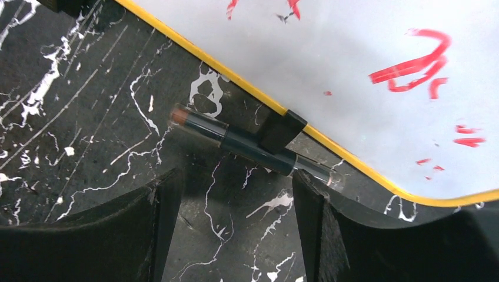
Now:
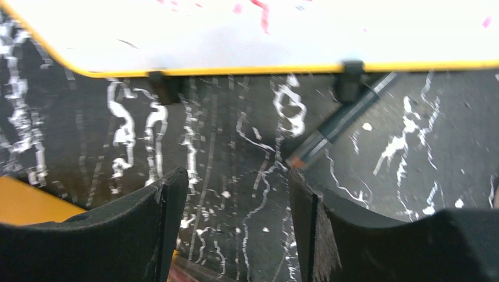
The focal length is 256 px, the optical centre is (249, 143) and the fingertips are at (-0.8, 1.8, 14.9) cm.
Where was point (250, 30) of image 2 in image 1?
out of view
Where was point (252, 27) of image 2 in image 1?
out of view
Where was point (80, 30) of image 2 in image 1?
out of view
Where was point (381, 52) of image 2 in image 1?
[327, 126]
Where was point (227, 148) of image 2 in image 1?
[104, 99]
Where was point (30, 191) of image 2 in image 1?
out of view
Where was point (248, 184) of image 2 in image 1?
[105, 154]
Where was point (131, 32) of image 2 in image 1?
out of view
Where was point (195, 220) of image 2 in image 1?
[5, 159]
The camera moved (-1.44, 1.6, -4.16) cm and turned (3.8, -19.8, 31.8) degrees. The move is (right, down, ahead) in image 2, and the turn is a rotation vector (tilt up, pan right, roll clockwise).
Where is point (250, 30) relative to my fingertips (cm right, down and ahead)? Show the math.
Match in image 1: out of view, so can't triangulate
Depth ≈ 16.7 cm
Right of the camera = (x - centre x) · depth / focal length = (250 - 249) · 16.7 / 256 = 0.1 cm
Down from the camera = (y - centre y) · depth / focal length = (30 - 143) · 16.7 / 256 = -7.4 cm
Offset = (right, down, depth) - fingertips = (0.1, -7.4, 16.7) - (-0.8, 1.8, 14.9) = (0.9, -9.2, 1.8) cm
Between the fingers? no
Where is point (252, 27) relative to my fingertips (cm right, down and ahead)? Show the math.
Match in image 1: out of view, so can't triangulate
Depth ≈ 16.5 cm
Right of the camera ≈ 0.1 cm
Down from the camera ≈ -7.6 cm
Offset = (right, down, depth) - fingertips = (0.1, -7.6, 16.5) - (-0.8, 1.8, 14.9) = (0.9, -9.4, 1.6) cm
Between the fingers? no
